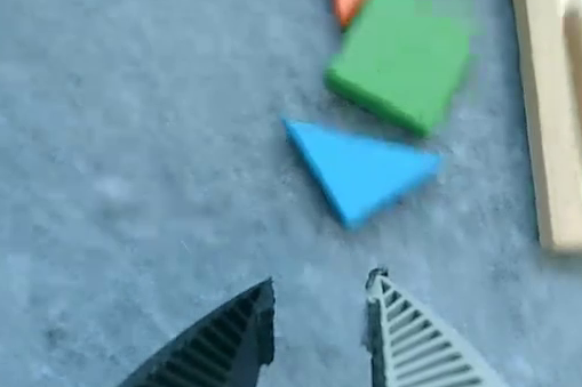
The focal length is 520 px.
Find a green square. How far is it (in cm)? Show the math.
Location: (400, 56)
Edge pixels: (350, 27), (457, 85)
Apparent size = sqrt((457 - 350)**2 + (85 - 27)**2) = 122 px
Physical size ~ 3.5 cm
Depth = focal length * physical size / apparent size = 520 * 3.5 / 122 = 14.9 cm
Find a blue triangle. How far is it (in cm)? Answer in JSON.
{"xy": [360, 169], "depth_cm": 14.4}
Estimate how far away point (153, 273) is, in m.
0.148
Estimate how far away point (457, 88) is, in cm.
15.6
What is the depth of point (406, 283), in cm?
14.8
